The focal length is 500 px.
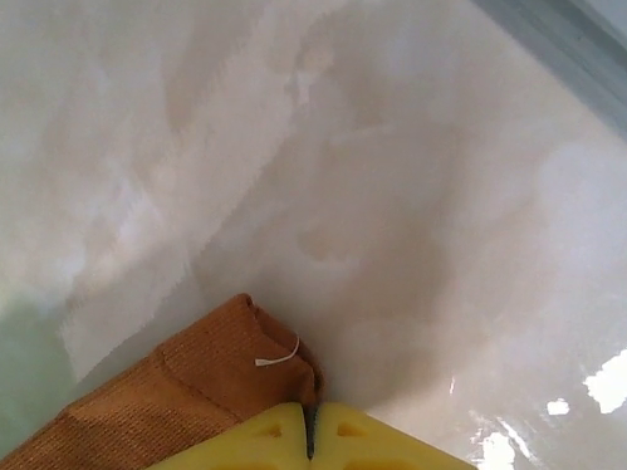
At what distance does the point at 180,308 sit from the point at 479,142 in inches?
2.49

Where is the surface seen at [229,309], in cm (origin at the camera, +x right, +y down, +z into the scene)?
(-1.6, 1.4, 9.3)

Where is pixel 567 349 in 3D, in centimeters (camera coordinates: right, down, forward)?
(4.4, 2.0, 8.6)

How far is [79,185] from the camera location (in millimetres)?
93

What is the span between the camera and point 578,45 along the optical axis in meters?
0.075

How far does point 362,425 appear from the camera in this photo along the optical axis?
0.263 ft

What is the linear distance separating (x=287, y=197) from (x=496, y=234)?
0.118 feet

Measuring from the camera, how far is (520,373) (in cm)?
8.9

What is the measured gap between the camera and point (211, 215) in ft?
0.296

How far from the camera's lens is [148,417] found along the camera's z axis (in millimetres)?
103

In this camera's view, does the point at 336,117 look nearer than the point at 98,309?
Yes

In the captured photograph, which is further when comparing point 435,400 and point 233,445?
point 435,400

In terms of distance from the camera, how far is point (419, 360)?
0.092 metres

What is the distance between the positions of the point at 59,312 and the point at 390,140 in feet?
0.253

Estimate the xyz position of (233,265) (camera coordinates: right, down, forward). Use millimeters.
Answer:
(-15, 6, 93)

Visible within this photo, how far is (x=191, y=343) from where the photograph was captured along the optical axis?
96 mm

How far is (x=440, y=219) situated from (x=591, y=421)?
48 mm

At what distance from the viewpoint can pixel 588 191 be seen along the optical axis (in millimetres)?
78

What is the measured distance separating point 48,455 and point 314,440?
0.072m

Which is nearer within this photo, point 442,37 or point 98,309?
point 442,37
